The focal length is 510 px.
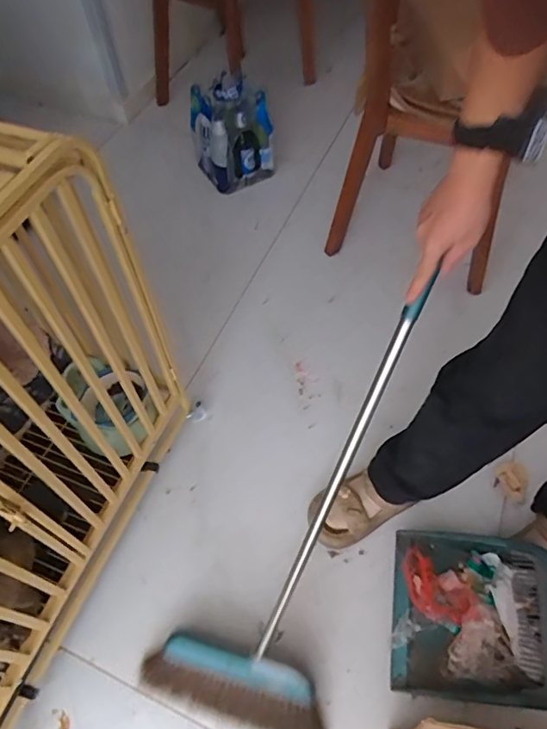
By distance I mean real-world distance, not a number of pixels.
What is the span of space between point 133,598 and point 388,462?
555 millimetres

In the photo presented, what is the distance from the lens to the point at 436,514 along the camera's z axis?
1.079 meters

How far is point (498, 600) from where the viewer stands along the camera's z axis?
2.880 feet

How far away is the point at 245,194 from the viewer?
1609 millimetres

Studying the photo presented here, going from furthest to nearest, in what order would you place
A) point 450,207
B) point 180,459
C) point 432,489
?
point 180,459 > point 432,489 > point 450,207

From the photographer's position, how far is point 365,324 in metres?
1.304

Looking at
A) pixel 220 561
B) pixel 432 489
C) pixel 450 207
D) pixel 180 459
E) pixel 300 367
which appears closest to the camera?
pixel 450 207

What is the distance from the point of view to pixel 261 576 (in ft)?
3.336

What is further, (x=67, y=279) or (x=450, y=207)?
(x=67, y=279)

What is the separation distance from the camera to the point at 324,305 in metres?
1.373

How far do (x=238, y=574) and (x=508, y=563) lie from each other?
50.2 cm

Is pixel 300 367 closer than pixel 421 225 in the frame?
No

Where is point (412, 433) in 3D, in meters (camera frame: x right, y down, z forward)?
(0.253, 0.126, 0.940)

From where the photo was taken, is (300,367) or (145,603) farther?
(300,367)

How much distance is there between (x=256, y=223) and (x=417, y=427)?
34.27 inches

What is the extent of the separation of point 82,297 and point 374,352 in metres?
0.673

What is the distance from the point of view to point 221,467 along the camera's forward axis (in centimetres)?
114.7

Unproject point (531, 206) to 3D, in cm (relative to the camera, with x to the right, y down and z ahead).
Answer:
(64.6, -39.4, 129.1)

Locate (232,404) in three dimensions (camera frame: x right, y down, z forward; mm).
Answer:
(-99, 97, 1227)

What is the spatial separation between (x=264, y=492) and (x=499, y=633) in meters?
0.505

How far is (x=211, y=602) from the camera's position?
0.985 metres

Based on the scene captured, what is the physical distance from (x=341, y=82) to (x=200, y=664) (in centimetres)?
201.3

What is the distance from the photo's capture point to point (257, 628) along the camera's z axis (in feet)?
3.045
